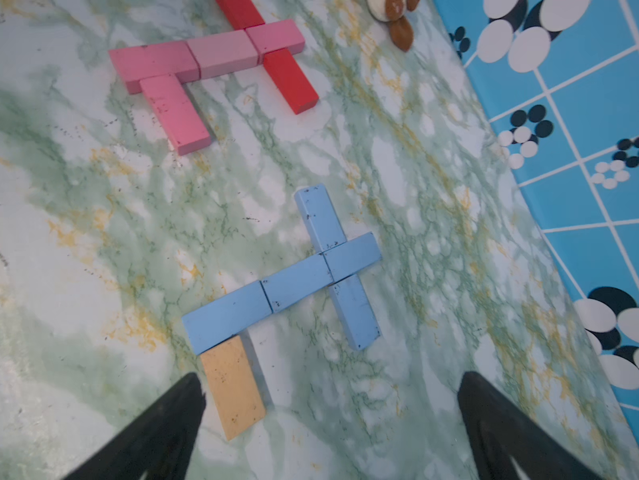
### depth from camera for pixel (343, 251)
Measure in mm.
260 mm.

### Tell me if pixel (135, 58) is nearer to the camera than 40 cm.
Yes.

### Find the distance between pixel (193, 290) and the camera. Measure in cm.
21.5 cm.

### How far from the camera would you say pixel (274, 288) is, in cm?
22.6 cm.

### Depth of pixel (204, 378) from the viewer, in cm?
20.7 cm.

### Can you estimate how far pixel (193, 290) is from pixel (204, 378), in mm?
62 mm.

